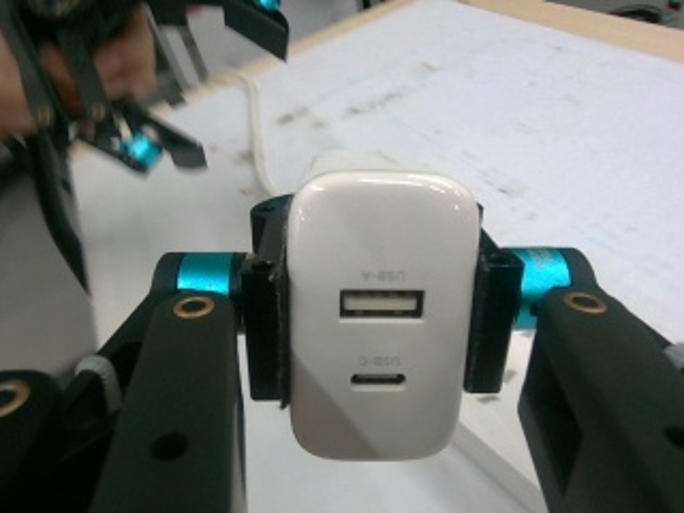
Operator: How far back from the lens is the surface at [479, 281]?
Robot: 9.0 centimeters
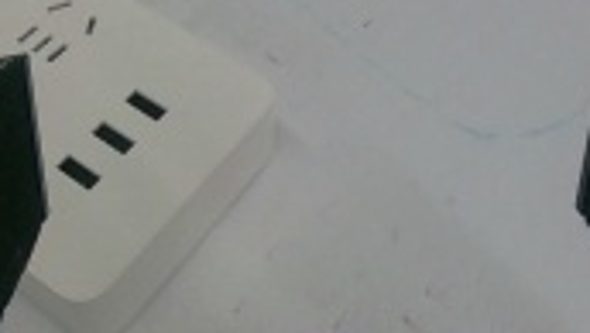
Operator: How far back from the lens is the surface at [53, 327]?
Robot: 20.6 centimeters
